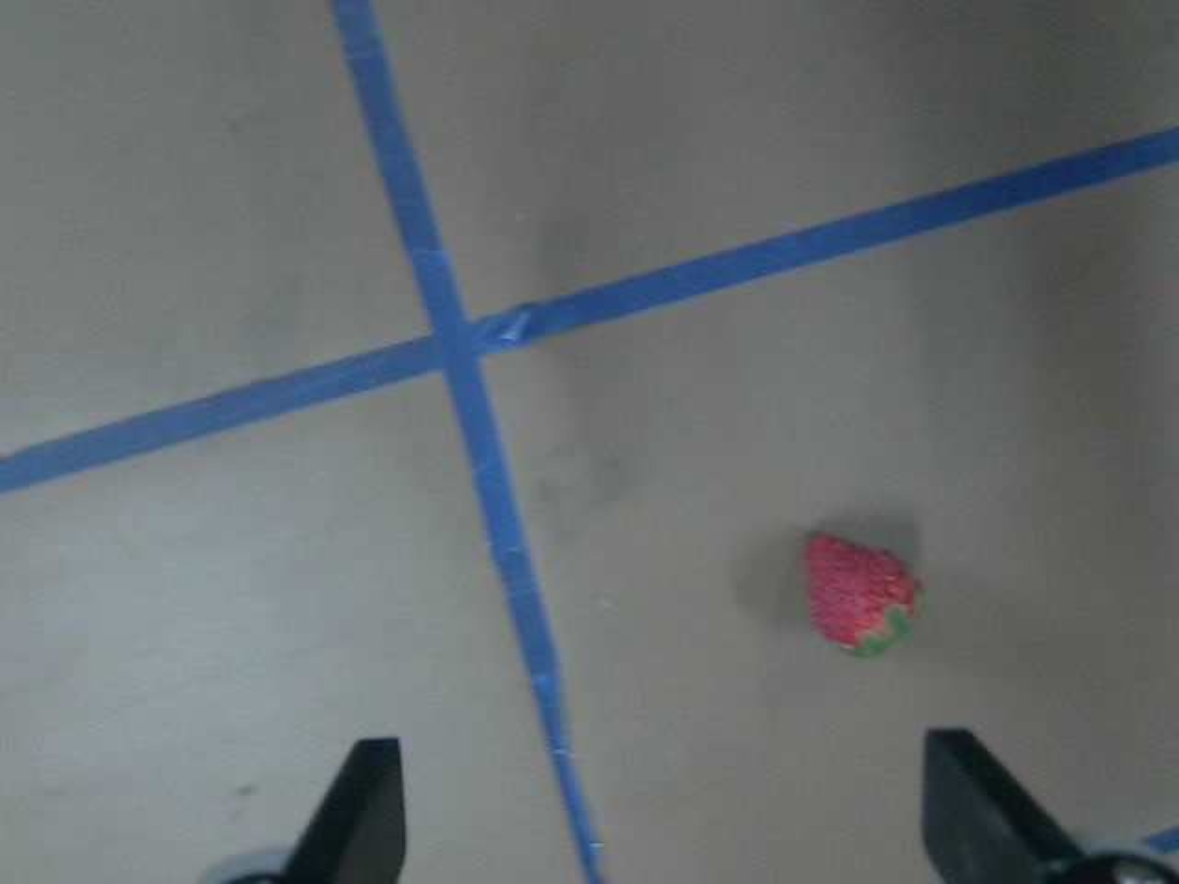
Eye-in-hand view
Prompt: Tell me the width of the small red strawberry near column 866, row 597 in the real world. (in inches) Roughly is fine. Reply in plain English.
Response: The small red strawberry near column 866, row 597: about 1 inch.

